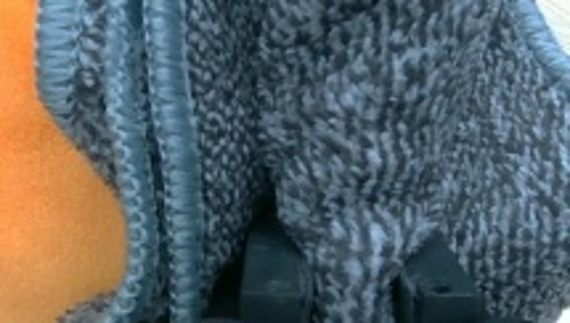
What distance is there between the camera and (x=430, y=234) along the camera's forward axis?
8.7 centimetres

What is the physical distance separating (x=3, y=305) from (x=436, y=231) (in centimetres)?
7.0

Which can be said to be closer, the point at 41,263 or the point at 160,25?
the point at 160,25

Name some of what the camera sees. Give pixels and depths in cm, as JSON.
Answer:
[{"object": "grey cloth", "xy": [385, 93], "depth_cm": 8.0}]

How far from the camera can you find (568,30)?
0.939 feet

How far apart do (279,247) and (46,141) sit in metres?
0.039

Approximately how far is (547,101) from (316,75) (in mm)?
40

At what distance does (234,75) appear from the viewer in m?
0.082

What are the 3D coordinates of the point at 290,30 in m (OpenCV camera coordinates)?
(0.001, -0.018, 0.080)

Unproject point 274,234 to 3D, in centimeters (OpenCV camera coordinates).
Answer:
(-0.2, 1.1, 8.8)

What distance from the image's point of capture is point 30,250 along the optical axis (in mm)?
103

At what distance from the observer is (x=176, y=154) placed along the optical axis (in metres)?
0.077

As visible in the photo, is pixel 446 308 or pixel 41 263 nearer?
pixel 446 308

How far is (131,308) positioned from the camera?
0.080 m

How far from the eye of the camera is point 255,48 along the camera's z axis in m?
0.082

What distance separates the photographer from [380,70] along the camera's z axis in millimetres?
80

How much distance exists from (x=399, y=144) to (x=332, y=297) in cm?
2.3
